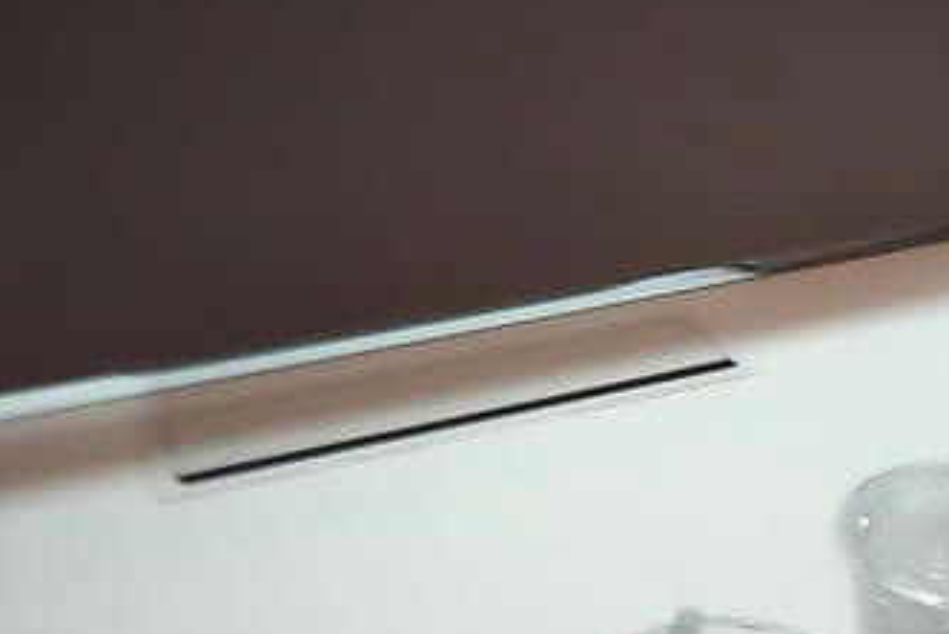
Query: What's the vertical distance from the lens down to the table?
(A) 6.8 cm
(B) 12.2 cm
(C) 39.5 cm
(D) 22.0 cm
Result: (C) 39.5 cm
